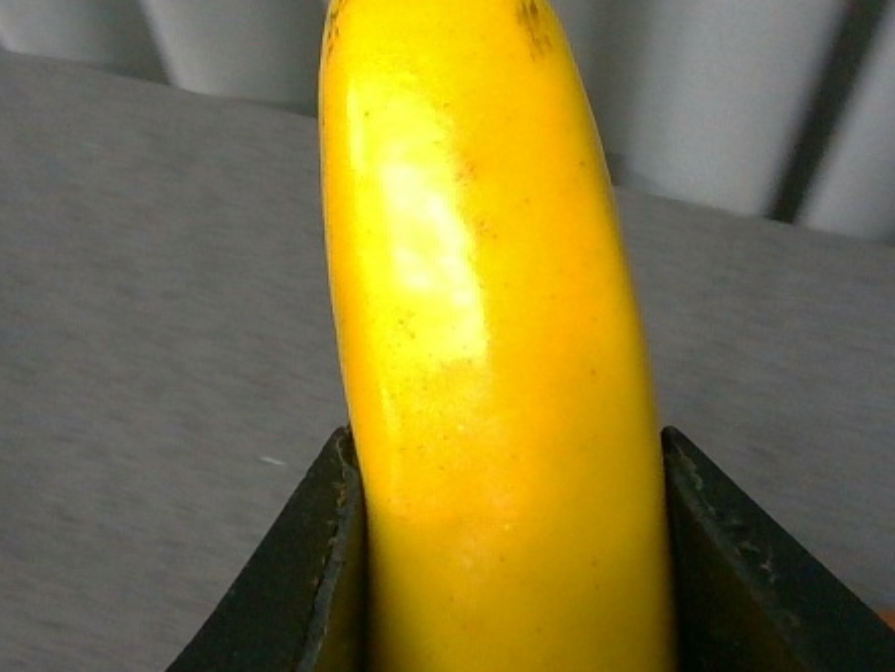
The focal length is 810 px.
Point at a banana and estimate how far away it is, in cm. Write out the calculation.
Pixel: (494, 366)
Opposite edges: (337, 328), (634, 304)
Span in the image = √((634 − 337)² + (328 − 304)²) = 298 px
True span ≈ 3.1 cm
Depth = focal length × true span ÷ span in the image = 810 × 3.1 ÷ 298 = 8.4 cm
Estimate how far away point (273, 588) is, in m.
0.071
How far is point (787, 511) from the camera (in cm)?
29.2
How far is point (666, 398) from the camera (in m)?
0.328
